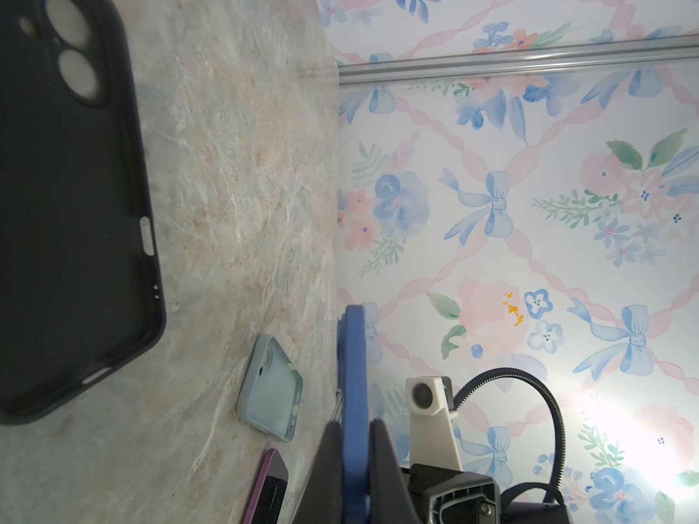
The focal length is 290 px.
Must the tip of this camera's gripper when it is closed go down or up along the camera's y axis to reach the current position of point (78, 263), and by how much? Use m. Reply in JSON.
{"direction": "up", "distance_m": 0.052}

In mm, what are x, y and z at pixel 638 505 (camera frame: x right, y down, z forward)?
(651, 513, 642)

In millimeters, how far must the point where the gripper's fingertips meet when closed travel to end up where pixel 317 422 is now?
475

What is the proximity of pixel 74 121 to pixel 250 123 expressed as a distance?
164mm

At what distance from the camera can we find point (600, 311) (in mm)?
637

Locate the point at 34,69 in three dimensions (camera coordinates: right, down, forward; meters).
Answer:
(-0.115, -0.066, 0.109)

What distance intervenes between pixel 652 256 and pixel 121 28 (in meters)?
0.90

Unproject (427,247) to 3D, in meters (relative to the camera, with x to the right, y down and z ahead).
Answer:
(0.185, -0.031, 0.700)

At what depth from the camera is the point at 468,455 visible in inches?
27.61

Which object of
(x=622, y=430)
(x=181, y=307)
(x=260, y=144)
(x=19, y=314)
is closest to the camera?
(x=19, y=314)

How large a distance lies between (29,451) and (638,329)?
35.83 inches

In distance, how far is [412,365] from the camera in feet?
2.34

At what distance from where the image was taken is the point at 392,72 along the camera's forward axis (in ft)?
2.20

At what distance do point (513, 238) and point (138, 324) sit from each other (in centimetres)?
71.1

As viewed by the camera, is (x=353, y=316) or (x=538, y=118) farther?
(x=538, y=118)

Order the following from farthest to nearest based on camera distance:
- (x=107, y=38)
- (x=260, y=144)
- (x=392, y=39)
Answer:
1. (x=392, y=39)
2. (x=260, y=144)
3. (x=107, y=38)

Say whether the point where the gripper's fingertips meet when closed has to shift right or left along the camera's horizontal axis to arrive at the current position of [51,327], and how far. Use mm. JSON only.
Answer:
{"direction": "left", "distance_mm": 115}

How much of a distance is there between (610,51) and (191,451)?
93.7 centimetres

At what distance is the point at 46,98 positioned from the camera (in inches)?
4.43

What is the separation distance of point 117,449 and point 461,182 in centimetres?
70.6

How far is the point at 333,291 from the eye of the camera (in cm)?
62.9

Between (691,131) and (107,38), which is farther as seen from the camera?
(691,131)

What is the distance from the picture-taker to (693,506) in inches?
24.56

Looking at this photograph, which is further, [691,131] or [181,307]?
[691,131]

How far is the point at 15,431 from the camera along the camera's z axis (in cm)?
10.4

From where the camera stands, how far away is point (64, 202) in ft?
0.39

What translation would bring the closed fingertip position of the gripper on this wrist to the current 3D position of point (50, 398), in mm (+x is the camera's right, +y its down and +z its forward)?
(-115, -4, 19)
